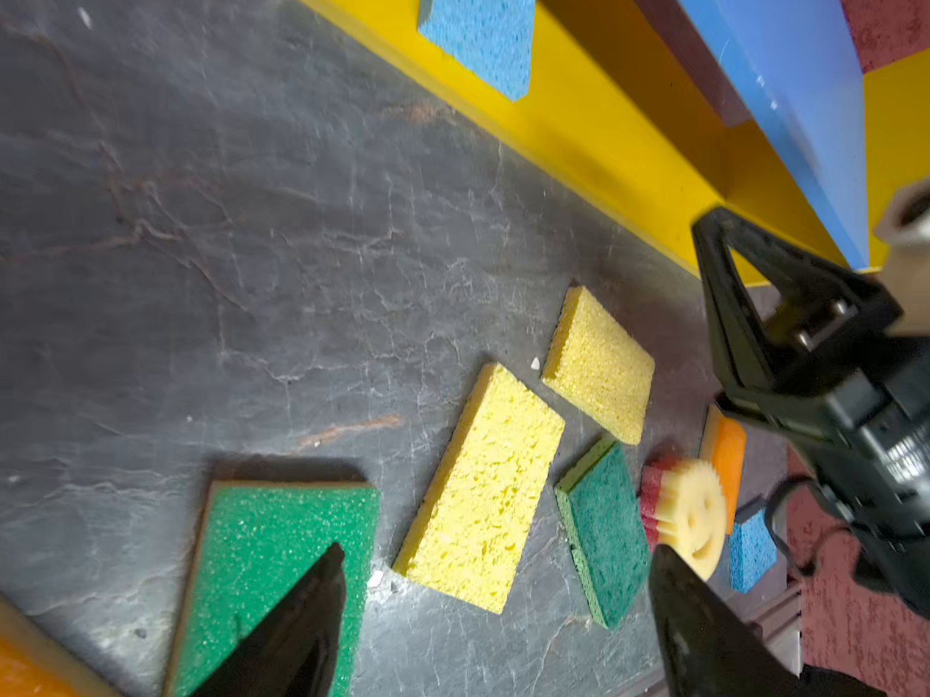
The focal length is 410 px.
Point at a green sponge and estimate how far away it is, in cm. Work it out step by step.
Position in the image: (593, 492)
Edge pixels: (584, 456), (627, 609)
Size in pixels = sqrt((627 - 584)^2 + (609 - 456)^2) = 159 px
Actual size ≈ 12.1 cm
Depth = focal length * actual size / size in pixels = 410 * 12.1 / 159 = 31.2 cm
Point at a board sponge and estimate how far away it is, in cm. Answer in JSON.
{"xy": [471, 525], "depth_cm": 23.5}
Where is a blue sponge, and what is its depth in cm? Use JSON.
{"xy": [475, 7], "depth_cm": 24.2}
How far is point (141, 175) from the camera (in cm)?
16.0
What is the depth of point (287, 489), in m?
0.172
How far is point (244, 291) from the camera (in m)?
0.181
